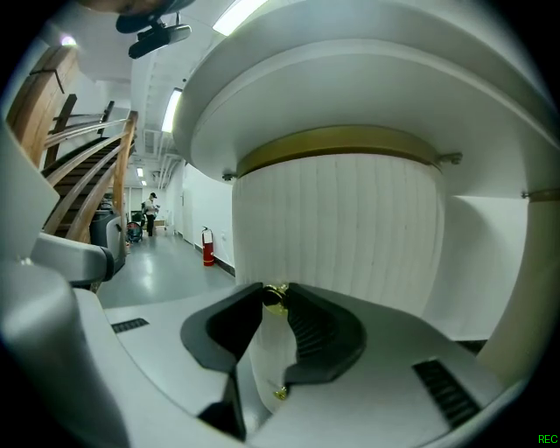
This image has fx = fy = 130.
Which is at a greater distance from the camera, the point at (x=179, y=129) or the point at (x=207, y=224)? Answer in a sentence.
The point at (x=207, y=224) is the farther one.

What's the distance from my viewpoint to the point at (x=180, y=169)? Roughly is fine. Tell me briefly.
About 3.1 m from the camera.

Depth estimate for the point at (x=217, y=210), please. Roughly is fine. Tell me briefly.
Looks like 1.4 m.

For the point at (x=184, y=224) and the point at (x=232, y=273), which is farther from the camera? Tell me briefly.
The point at (x=184, y=224).

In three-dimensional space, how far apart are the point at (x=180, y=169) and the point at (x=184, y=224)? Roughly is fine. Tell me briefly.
Roughly 1.6 m in a straight line.

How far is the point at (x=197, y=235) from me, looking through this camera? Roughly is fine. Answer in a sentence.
Its depth is about 2.1 m.

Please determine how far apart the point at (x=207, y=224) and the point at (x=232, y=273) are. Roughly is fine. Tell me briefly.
Around 0.8 m, point to point.

